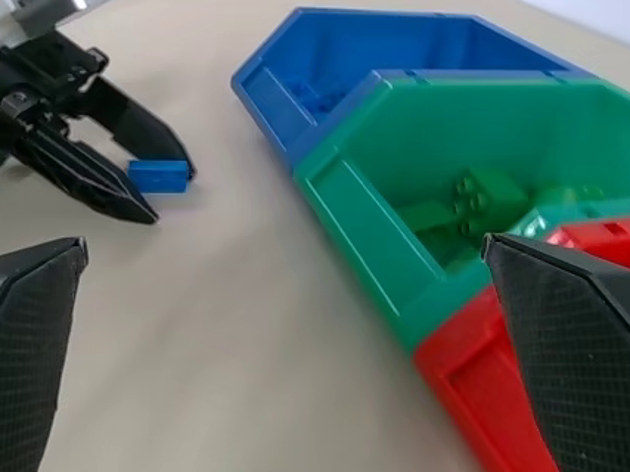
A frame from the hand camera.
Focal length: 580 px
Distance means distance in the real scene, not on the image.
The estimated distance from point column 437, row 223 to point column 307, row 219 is 6.5 cm.
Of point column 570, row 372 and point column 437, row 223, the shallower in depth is point column 570, row 372.
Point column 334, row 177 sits 27.2 cm from the camera.
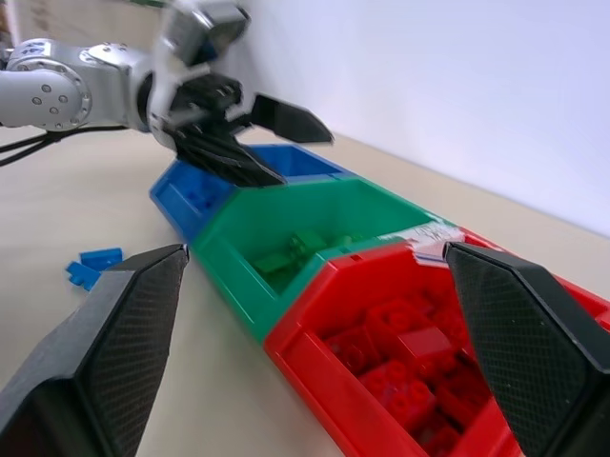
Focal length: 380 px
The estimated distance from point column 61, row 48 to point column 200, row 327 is 23.2 cm.
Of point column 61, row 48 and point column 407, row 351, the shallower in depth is point column 407, row 351.
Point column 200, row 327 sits 26.4 cm from the camera.
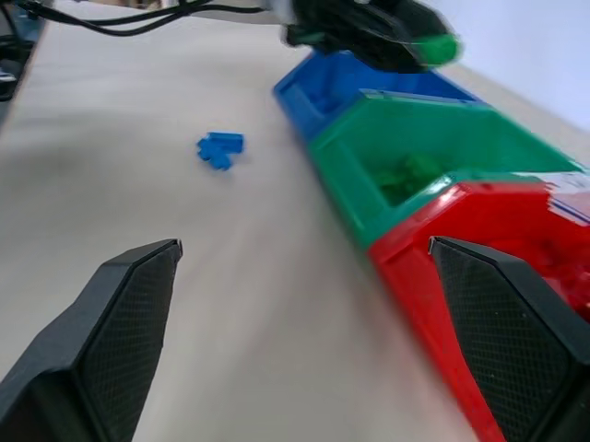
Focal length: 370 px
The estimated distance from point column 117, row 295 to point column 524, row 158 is 33.1 cm.
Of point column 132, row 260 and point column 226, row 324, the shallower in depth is point column 132, row 260.
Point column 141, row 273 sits 7.6 cm from the camera.
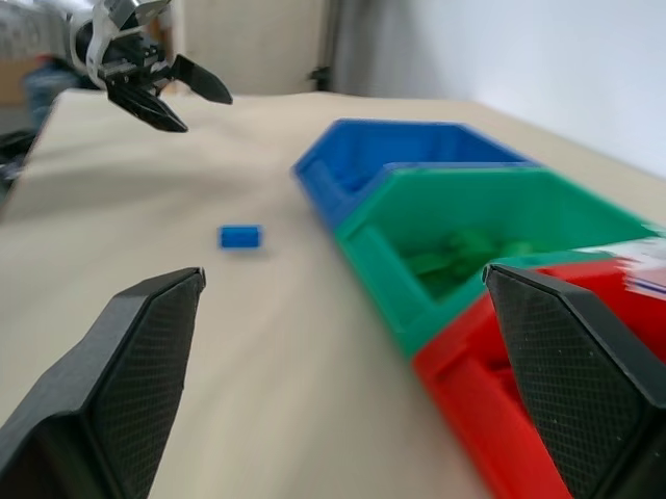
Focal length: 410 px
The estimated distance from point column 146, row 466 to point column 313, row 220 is 30.5 cm.
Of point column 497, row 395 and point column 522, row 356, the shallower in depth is point column 522, row 356.
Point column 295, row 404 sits 20.6 cm from the camera.
